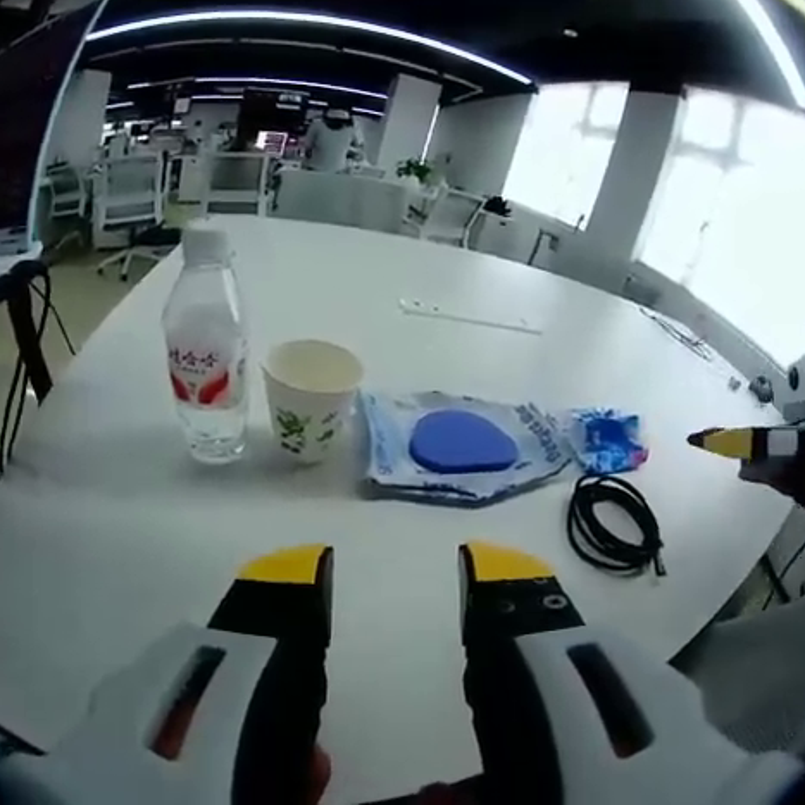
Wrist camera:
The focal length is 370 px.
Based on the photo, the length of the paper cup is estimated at 9.1 centimeters.
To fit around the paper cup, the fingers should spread 6.4 centimeters.
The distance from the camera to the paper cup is 23.6 centimeters.
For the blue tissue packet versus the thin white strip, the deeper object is the thin white strip.
